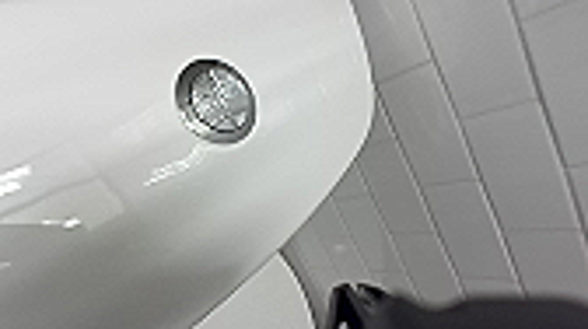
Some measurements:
* **the flush button at column 211, row 99 real width:** 53 mm
* **camera depth of the flush button at column 211, row 99:** 204 mm
